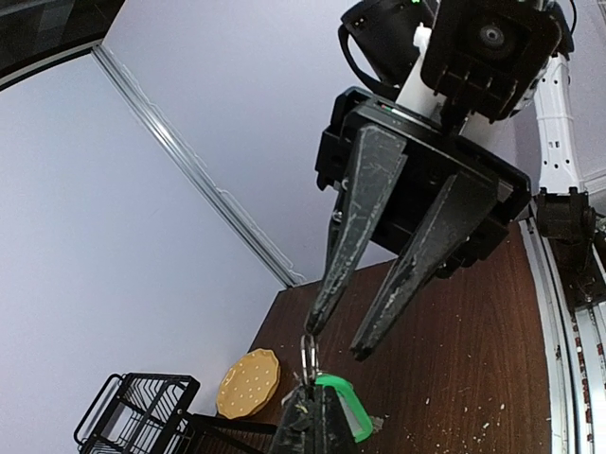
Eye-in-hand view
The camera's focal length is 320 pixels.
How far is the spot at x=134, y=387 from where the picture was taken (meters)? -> ~0.512 m.
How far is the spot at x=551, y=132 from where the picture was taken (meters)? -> ~0.329 m.
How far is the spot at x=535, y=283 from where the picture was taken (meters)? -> ~0.437 m.
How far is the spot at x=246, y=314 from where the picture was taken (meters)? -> ~0.861 m.
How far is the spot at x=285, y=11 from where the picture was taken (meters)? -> ~0.513 m.
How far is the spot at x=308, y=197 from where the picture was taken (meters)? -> ~0.789 m.
